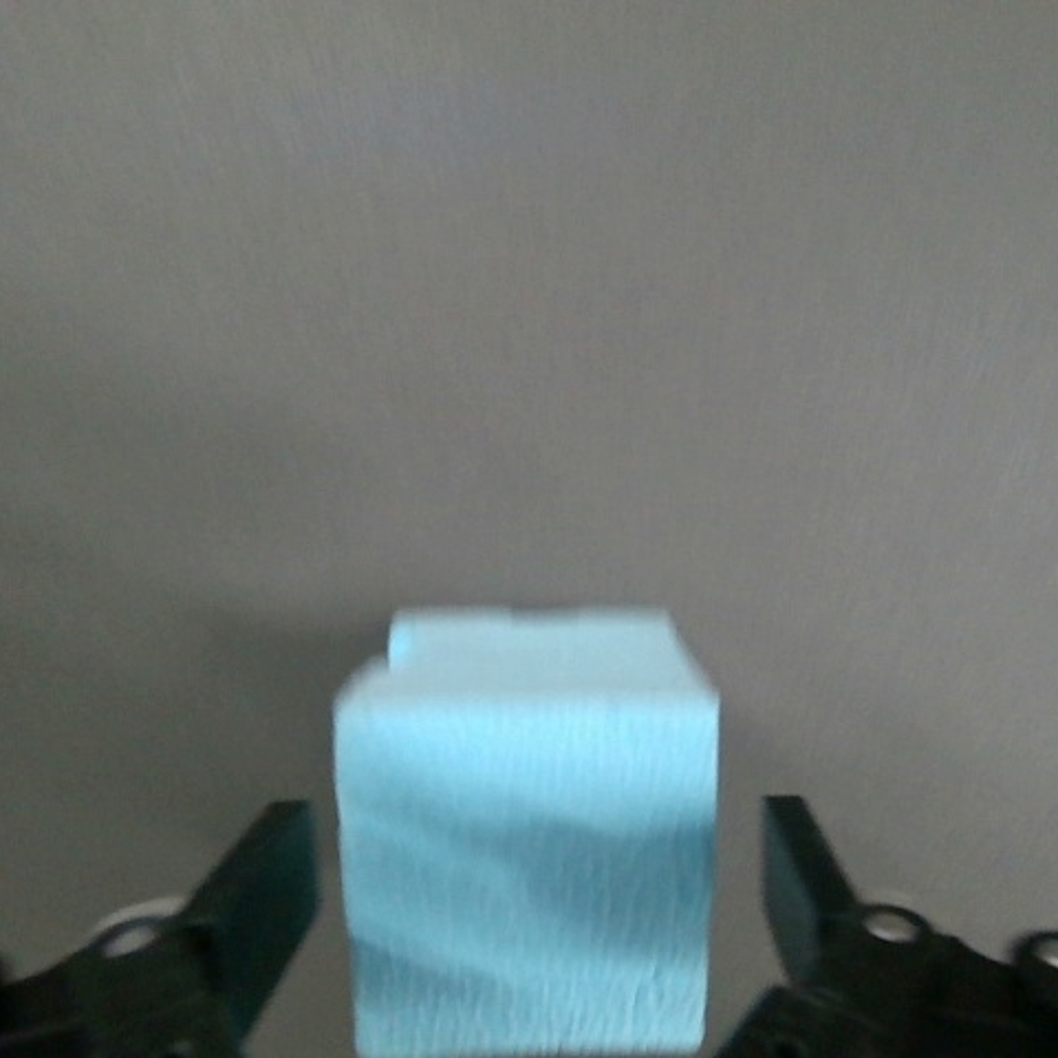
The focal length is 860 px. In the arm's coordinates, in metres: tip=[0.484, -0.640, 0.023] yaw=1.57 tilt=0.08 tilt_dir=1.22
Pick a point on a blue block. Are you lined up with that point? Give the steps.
Blue block: pixel (530, 851)
Where the gripper would land: (541, 861)
Error right in the picture ≈ -0.002 m
Error up in the picture ≈ 0.015 m
Picture right, in the arm's axes = (cos(yaw), sin(yaw)) = (cos(1.57), sin(1.57)) = (0.001, 1.000)
Picture up, in the arm's axes = (-sin(yaw), cos(yaw)) = (-1.000, 0.001)
Move = error right × picture right + error up × picture up = -0.002 × (0.001, 1.000) + 0.015 × (-1.000, 0.001) = (-0.015, -0.002) m
Goal = tip + move = (0.484, -0.640) + (-0.015, -0.002) = (0.469, -0.642) m
Length of the move = √((-0.015)² + (-0.002)²) = 0.015 m
Lined up (within 0.02 m)? 0.015 < 0.02, so yes
